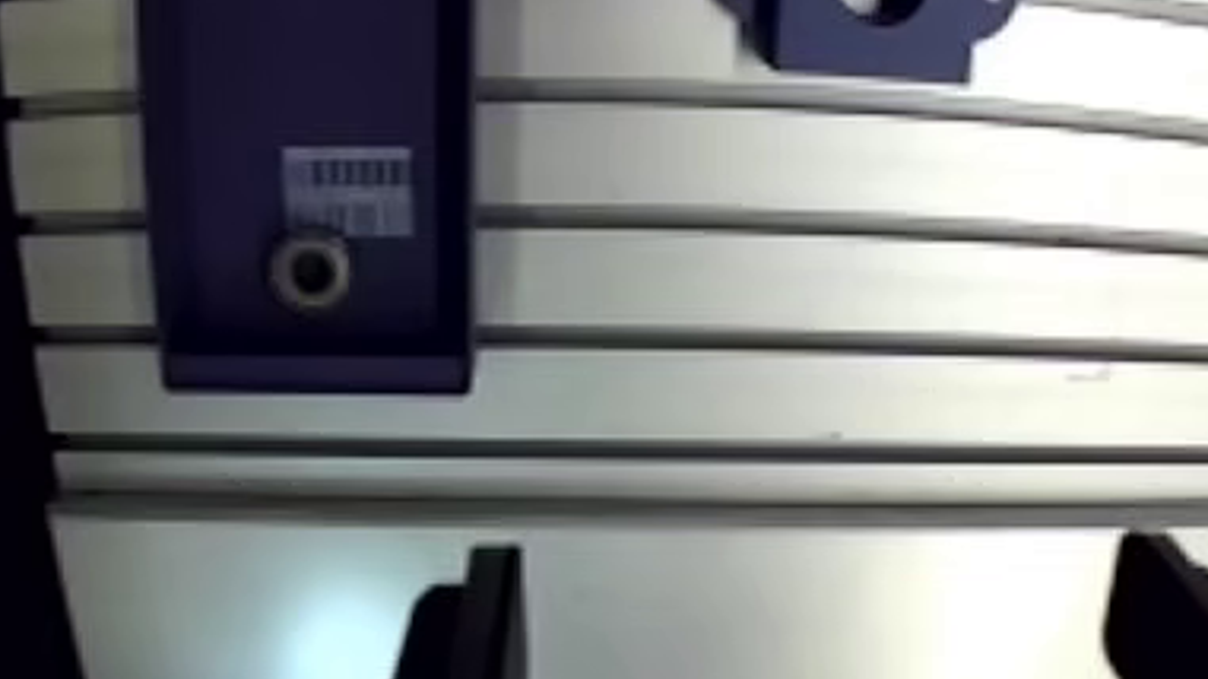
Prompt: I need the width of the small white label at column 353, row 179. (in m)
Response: Approximately 0.035m.

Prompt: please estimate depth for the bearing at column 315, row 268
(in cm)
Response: Roughly 46.8cm from the viewpoint.

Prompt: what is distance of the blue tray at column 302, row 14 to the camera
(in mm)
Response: Estimated at 429mm.

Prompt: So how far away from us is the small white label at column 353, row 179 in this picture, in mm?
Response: Looks like 456mm.

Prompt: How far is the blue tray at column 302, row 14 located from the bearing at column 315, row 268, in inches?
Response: Close to 3.9in.

